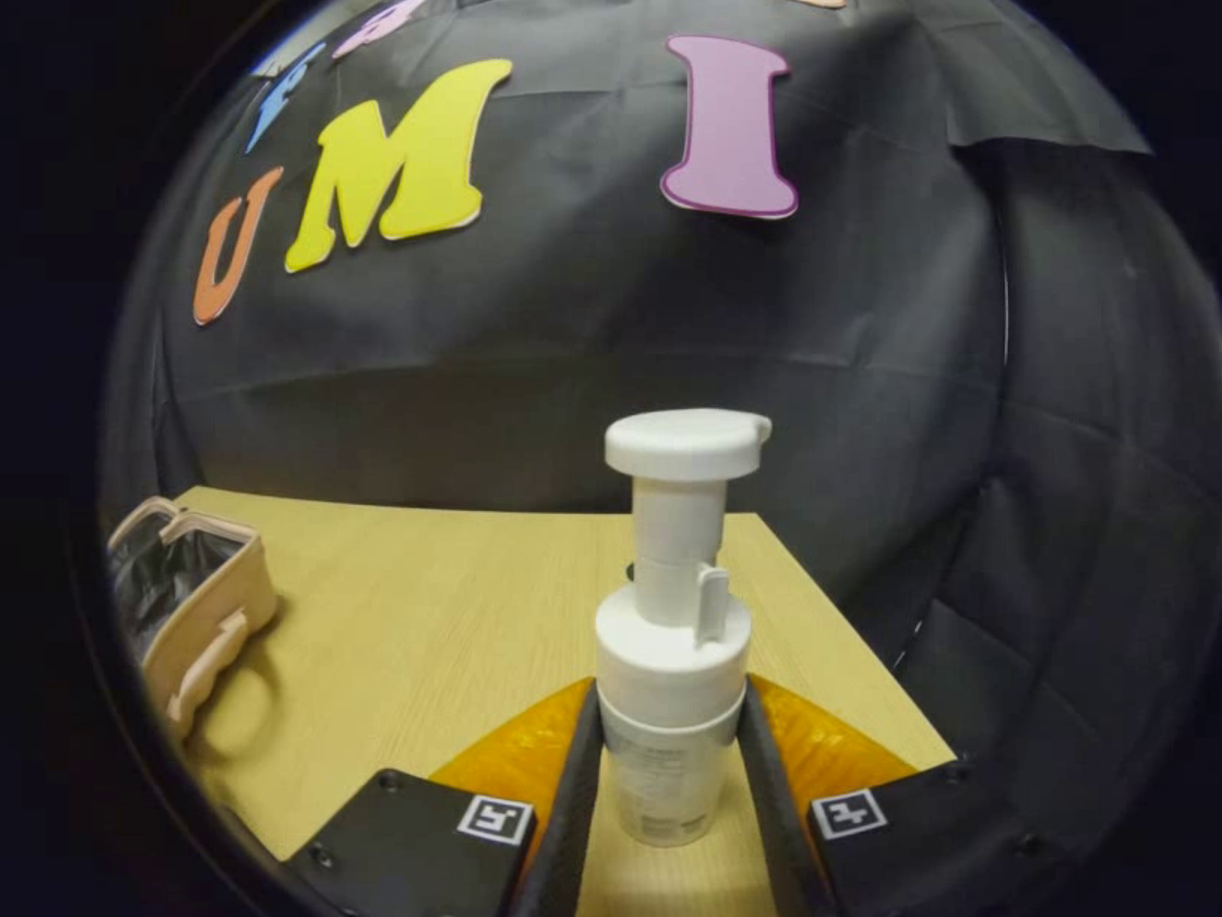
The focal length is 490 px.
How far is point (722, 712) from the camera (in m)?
0.12
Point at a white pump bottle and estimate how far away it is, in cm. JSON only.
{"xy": [673, 657], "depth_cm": 10.6}
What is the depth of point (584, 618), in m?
0.40
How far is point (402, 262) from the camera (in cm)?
52.6
